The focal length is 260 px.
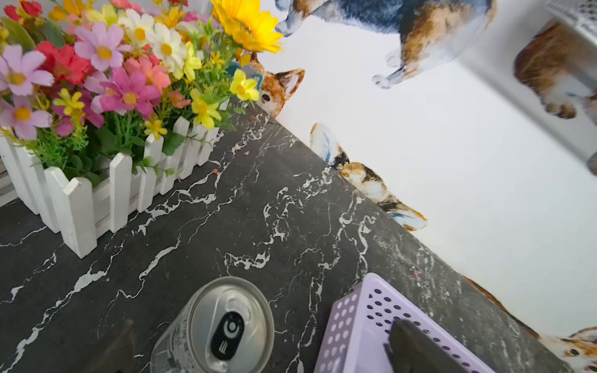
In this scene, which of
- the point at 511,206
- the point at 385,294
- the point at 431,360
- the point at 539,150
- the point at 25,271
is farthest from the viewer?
the point at 511,206

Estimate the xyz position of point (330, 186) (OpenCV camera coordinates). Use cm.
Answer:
(5.5, -0.1, 51.6)

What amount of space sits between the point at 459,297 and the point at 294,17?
21.97 inches

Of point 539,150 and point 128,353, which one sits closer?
point 128,353

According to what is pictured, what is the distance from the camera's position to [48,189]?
19.2cm

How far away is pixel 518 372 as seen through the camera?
1.643 feet

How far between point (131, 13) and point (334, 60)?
34.9 cm

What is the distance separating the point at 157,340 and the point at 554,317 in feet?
2.342

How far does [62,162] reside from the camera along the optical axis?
177 millimetres

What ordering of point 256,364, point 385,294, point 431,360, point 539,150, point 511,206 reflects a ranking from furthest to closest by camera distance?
point 511,206
point 539,150
point 385,294
point 256,364
point 431,360

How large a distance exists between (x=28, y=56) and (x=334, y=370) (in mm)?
325

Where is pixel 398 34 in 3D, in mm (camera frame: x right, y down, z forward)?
(148, -218, 425)

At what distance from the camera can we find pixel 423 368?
84mm

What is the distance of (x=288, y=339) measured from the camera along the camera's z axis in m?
0.313

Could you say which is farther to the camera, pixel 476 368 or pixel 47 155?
pixel 476 368

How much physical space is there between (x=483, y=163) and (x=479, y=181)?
0.108ft

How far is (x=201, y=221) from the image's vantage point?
0.335 m

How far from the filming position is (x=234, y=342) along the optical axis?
14.7cm

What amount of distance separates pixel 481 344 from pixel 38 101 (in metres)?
0.649

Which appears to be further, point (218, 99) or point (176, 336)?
point (218, 99)

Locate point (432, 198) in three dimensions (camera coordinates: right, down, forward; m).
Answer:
(0.249, 0.022, 0.541)

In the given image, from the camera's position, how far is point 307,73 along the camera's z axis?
0.500 metres

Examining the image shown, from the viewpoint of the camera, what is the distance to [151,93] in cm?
16.2
